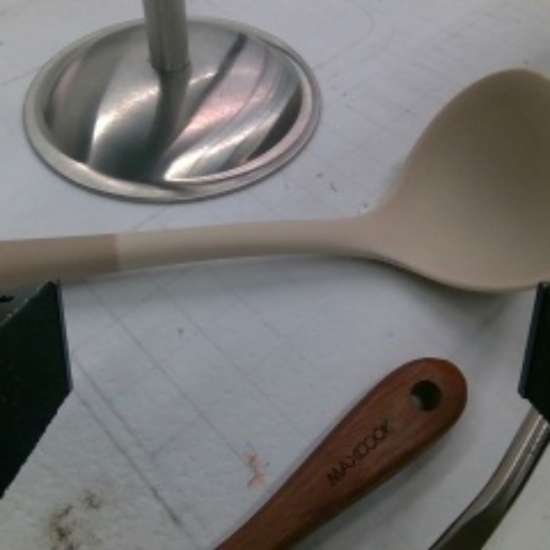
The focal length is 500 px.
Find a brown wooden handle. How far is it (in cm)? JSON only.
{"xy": [411, 406], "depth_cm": 15.2}
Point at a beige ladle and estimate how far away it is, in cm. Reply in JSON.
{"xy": [500, 214], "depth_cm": 18.6}
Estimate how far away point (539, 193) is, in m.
0.175
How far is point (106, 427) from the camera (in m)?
0.159
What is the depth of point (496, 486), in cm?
15.0
